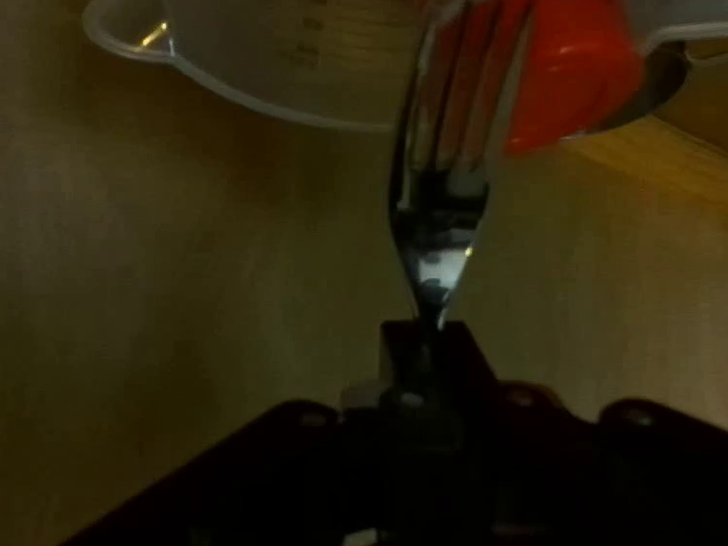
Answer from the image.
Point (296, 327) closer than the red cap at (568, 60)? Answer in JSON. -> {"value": false}
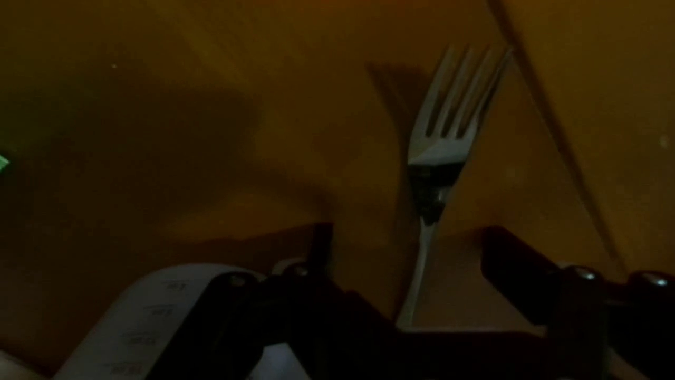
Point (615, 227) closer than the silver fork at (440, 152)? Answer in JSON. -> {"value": false}
